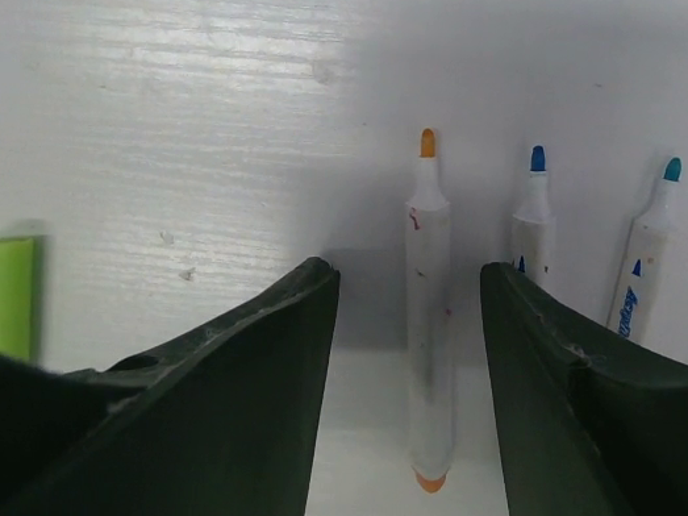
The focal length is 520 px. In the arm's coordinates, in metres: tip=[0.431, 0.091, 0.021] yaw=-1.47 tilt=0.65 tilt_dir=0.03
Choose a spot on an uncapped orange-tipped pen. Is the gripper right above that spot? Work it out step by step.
Uncapped orange-tipped pen: pixel (428, 315)
Spot straight below the gripper: (407, 266)
Gap right in the image ≈ 0.006 m
Gap up in the image ≈ -0.016 m
Image right, in the arm's axes = (cos(yaw), sin(yaw)) = (cos(-1.47), sin(-1.47)) = (0.101, -0.995)
Image up, in the arm's axes = (-sin(yaw), cos(yaw)) = (0.995, 0.101)
Move = gap right * image right + gap up * image up = 0.006 * (0.101, -0.995) + (-0.016) * (0.995, 0.101) = (-0.015, -0.008) m
New position = tip + move = (0.431, 0.091) + (-0.015, -0.008) = (0.416, 0.083) m
Length of the move = sqrt((-0.015)^2 + (-0.008)^2) = 0.017 m
Lined up (within 0.02 m)? 0.017 < 0.02, so yes
